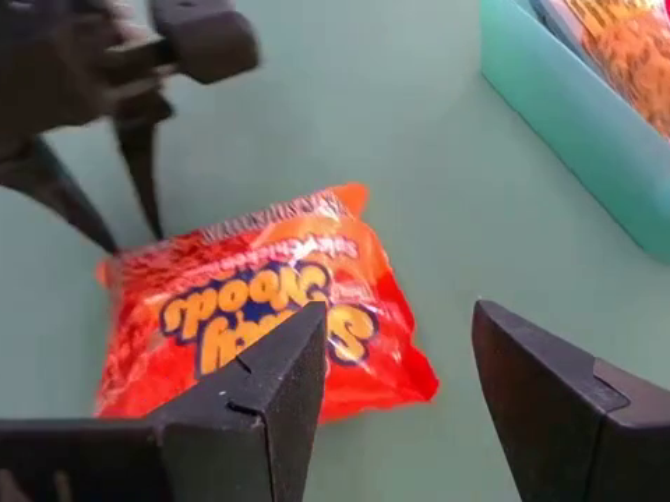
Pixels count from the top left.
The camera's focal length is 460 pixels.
Moving straight along its axis, the tool tip reaches the level of the packet seen at (x=251, y=321) after 64 mm.
The side of the gripper that the packet seen at (x=251, y=321) is on is the left.
